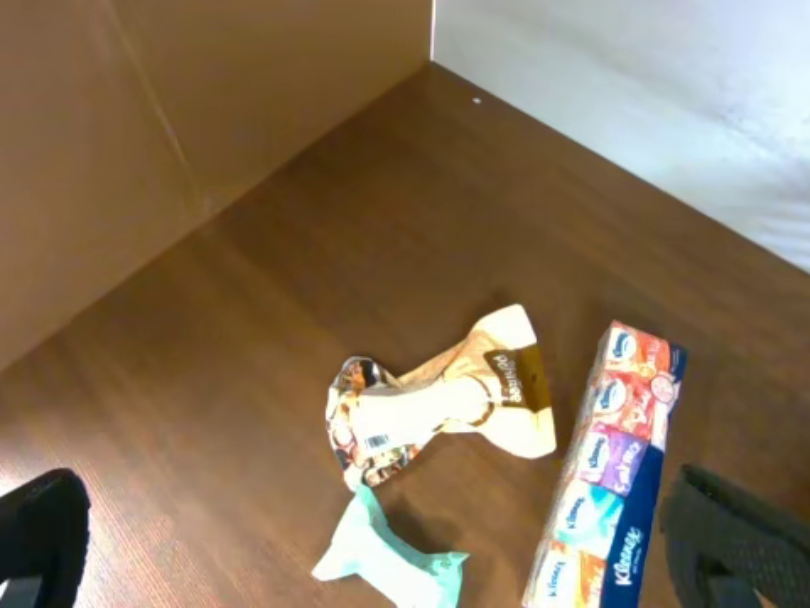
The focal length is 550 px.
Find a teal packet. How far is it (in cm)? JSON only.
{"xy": [415, 576], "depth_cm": 43.1}
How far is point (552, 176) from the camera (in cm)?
70.4
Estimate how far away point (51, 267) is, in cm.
56.5
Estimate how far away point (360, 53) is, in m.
0.71
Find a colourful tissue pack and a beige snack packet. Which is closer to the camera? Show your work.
Colourful tissue pack: pixel (594, 541), depth ~ 43.2 cm
Beige snack packet: pixel (475, 390), depth ~ 51.8 cm
Depths: 43.2 < 51.8
Closer to the camera: colourful tissue pack
